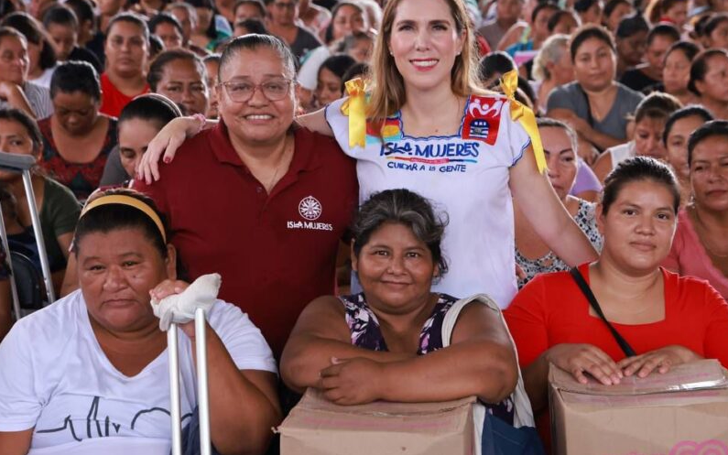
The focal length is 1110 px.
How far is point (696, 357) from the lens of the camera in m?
3.02

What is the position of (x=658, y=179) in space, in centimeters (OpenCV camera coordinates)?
(90, -15, 337)

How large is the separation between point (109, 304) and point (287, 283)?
64cm

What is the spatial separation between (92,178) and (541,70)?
390cm

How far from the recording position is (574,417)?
2582mm

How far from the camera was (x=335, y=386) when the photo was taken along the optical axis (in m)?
2.75

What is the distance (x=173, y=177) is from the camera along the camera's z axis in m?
3.48

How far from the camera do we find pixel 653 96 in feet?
20.2

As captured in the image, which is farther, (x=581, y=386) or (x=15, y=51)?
(x=15, y=51)

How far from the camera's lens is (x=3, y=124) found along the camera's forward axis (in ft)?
17.2

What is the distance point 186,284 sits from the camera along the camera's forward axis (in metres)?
2.74

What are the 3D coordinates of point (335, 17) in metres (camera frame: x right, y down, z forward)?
(-0.24, -1.81, 9.63)

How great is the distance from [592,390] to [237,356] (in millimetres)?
967

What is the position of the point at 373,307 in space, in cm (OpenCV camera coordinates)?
(3, 23, 321)

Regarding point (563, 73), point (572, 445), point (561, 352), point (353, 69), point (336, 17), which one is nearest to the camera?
point (572, 445)

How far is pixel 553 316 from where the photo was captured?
3304 millimetres

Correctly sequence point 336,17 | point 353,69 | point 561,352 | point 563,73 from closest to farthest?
point 561,352 < point 353,69 < point 563,73 < point 336,17

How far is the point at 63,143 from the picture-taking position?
579 centimetres

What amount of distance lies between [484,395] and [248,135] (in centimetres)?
115

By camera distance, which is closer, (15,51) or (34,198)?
(34,198)

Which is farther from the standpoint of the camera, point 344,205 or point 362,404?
point 344,205

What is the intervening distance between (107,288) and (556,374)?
1226mm

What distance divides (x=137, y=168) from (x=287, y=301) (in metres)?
0.64
